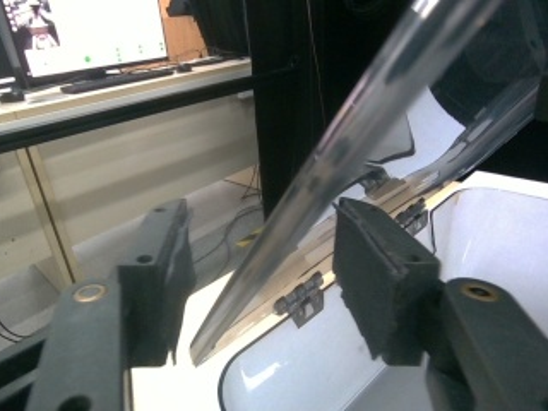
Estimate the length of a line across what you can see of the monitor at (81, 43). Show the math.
True span ~ 60.4 cm
Edges: (9, 43), (165, 43)
Span in the image = 165 - 9 = 156 px
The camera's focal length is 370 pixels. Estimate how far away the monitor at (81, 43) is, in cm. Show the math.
Depth = focal length * true span / span in the image = 370 * 60.4 / 156 = 143.3 cm
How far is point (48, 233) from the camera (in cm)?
124.8
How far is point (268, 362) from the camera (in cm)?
15.7
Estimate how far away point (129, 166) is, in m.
1.387
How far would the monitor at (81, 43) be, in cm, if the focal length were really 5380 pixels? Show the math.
Depth = focal length * true span / span in the image = 5380 * 60.4 / 156 = 2083.0 cm
